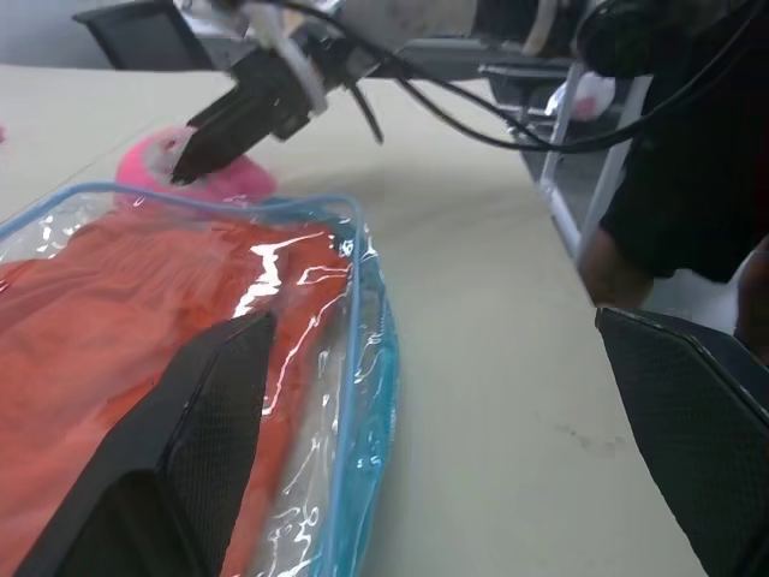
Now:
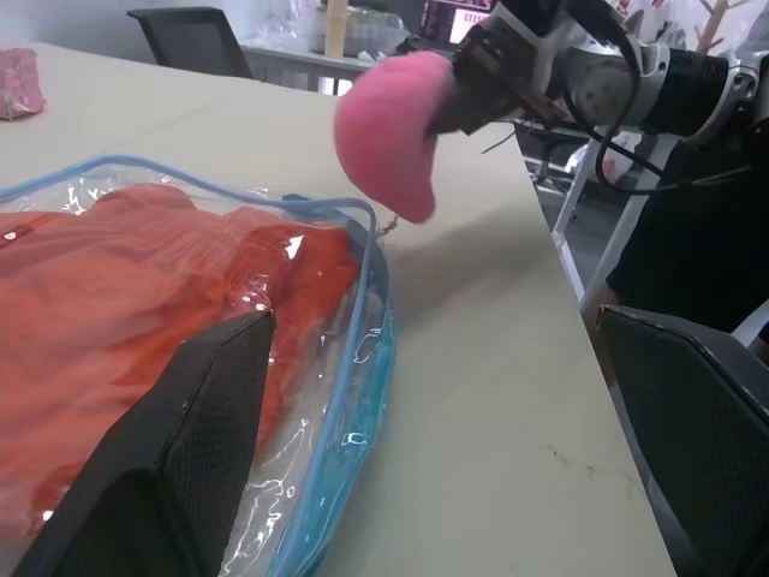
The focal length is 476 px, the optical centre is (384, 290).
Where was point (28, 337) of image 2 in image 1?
[23, 403]
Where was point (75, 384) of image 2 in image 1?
[78, 446]
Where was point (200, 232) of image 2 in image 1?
[181, 258]
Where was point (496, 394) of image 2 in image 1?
[507, 379]
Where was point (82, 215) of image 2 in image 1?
[57, 258]
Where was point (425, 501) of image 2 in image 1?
[450, 506]
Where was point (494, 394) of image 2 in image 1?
[504, 380]
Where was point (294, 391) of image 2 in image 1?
[303, 412]
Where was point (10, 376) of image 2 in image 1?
[11, 449]
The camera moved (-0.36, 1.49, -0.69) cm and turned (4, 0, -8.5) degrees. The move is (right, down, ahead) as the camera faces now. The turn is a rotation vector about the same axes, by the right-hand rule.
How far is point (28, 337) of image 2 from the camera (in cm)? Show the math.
In image 1: (23, 403)
Lens distortion: too large to triangulate
Depth by eye ≈ 16.7 cm
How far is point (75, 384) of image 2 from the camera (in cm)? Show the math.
In image 1: (78, 446)
Lens distortion: small
Without the rotation = (78, 446) rotated by (-4, 0, 8.5) degrees = (49, 435)
Shift in y = 435 − 384 = 51 px
Pixels from centre = 435 − 290 = 145 px
Depth = (focal length × move down − pixels from centre × move ahead) ÷ shift = (476 × 1.49 − 145 × (-0.69)) ÷ 51 = (709.24 − (-100.05)) ÷ 51 = 809.29 ÷ 51 = 15.9 cm
